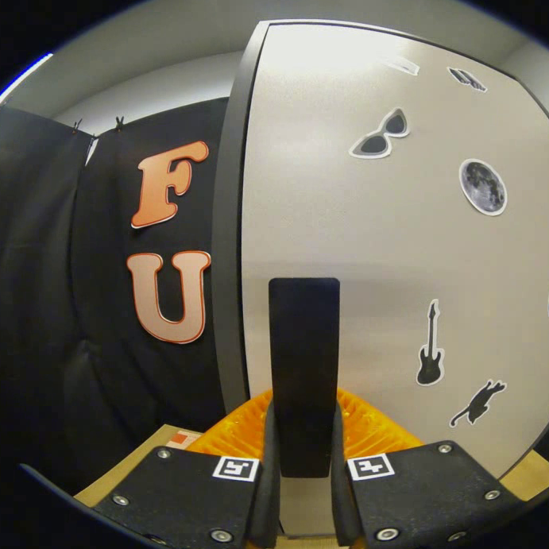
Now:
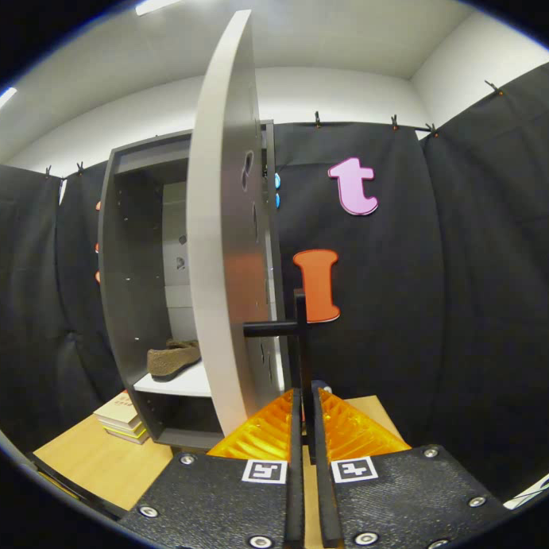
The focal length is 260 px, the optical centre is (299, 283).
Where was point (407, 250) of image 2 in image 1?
hidden
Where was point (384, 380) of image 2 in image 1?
hidden
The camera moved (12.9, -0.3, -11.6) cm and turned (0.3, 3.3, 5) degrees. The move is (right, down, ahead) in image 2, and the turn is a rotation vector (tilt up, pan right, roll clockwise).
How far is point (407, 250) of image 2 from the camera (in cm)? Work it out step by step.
In image 1: hidden, so can't triangulate
Depth by eye ≈ 78.5 cm
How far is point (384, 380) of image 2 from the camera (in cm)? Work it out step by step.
In image 1: hidden, so can't triangulate
Depth by eye ≈ 78.1 cm
